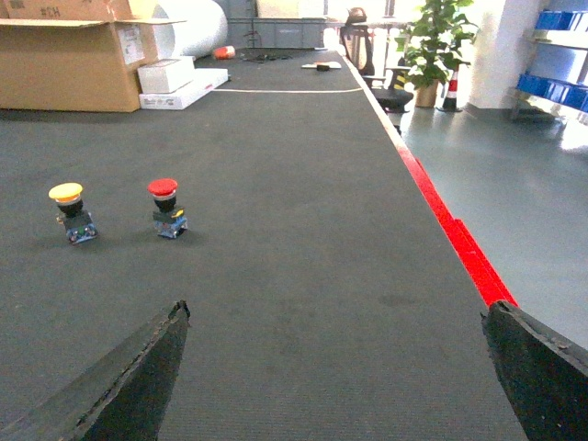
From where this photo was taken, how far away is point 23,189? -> 677 mm from the camera.
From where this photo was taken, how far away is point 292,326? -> 389 mm from the camera.
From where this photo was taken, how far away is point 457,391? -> 326 mm from the camera.
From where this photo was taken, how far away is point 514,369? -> 88 mm from the camera.
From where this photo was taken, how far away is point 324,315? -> 403 mm from the camera.
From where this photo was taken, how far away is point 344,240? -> 538 mm from the camera.
